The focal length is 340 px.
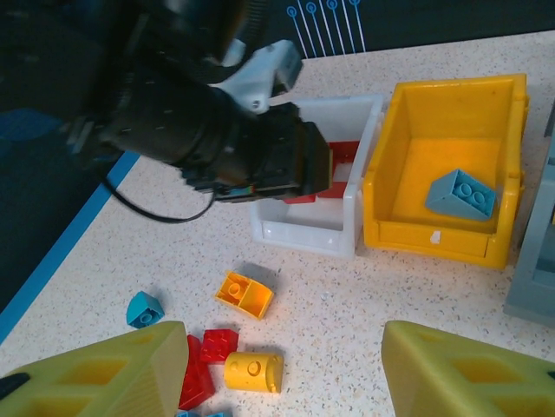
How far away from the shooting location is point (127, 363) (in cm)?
6.7

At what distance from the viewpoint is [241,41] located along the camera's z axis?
0.602ft

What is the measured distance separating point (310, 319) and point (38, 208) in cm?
53.4

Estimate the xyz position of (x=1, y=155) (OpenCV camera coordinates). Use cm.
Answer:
(-44.6, -9.1, 54.0)

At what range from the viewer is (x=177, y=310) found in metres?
0.413

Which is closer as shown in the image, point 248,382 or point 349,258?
point 248,382

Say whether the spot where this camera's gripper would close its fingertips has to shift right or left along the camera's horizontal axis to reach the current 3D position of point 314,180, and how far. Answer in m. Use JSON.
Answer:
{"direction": "right", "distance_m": 0.025}

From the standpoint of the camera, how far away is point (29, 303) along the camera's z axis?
1.803 ft

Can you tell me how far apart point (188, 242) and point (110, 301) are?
0.441ft

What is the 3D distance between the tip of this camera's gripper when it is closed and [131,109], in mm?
126

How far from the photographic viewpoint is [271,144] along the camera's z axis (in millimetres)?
237

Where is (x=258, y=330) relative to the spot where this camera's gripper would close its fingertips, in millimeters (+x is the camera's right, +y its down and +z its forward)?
(-22, 90, 265)

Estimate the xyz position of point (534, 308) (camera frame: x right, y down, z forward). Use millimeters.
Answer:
(178, 67, 234)

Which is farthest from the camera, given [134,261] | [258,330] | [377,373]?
[134,261]

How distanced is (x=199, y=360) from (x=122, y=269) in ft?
0.723

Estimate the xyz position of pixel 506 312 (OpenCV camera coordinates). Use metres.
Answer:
(0.171, 0.076, 0.253)

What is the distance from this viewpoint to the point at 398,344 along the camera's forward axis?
0.082 meters

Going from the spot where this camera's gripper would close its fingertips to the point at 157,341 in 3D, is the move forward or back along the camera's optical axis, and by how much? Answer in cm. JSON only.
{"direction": "back", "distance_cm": 1.7}

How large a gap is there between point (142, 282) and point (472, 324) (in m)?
0.393

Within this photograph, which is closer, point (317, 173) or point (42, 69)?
point (42, 69)

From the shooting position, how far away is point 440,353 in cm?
7.0

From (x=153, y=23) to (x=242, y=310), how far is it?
0.257 meters

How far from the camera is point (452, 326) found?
29.0cm

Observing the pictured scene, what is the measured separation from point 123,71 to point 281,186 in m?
0.115

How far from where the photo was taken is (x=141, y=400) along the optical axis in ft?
0.214

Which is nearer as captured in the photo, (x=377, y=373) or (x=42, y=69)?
(x=42, y=69)

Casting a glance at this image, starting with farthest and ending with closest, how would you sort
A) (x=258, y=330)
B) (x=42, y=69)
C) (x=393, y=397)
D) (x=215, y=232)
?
(x=215, y=232) > (x=258, y=330) > (x=42, y=69) > (x=393, y=397)
